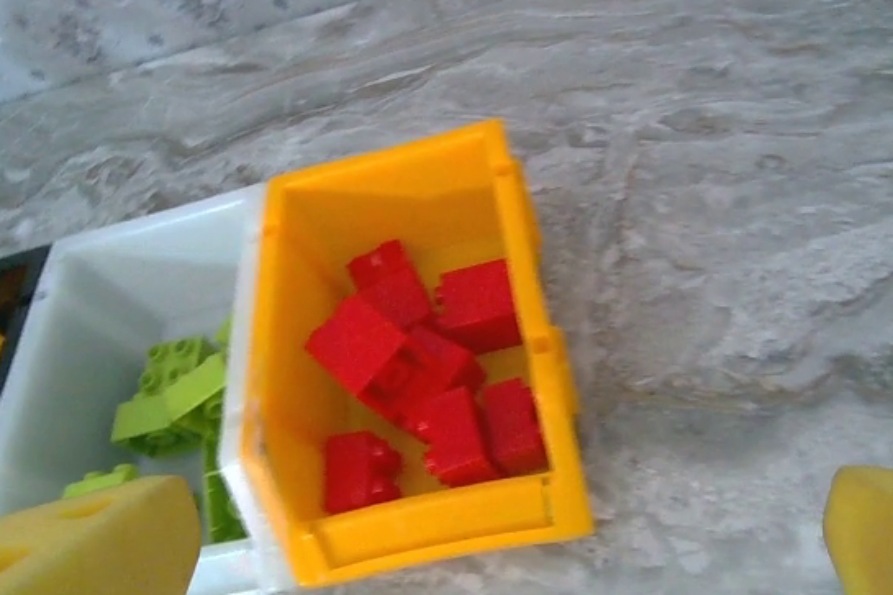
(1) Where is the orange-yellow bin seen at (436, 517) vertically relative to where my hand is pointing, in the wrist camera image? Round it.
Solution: down: 0.12m
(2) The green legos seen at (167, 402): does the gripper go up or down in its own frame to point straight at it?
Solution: down
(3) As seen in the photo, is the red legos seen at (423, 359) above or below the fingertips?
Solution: above
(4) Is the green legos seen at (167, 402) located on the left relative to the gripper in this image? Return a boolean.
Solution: true
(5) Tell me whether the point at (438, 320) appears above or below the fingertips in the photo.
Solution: above
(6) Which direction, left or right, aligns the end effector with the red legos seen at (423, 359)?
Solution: left
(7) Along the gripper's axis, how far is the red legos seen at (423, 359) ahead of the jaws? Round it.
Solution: 0.16m
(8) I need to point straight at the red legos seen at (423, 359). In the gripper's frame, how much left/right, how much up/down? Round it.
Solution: left: 0.04m, down: 0.08m
